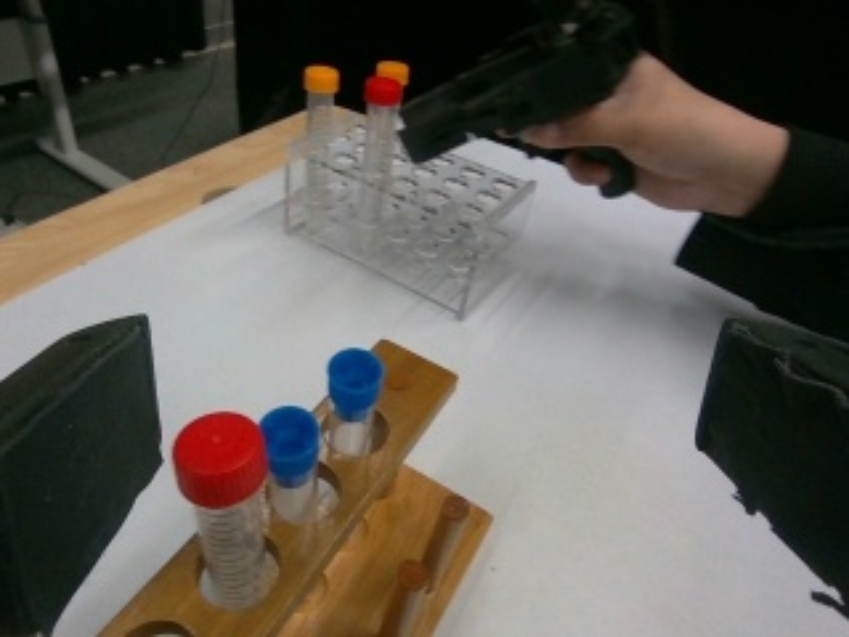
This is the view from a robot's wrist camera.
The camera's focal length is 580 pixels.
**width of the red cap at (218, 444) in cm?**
1.9 centimeters.

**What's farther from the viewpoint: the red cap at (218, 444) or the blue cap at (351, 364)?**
The blue cap.

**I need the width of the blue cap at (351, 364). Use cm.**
1.5 centimeters.

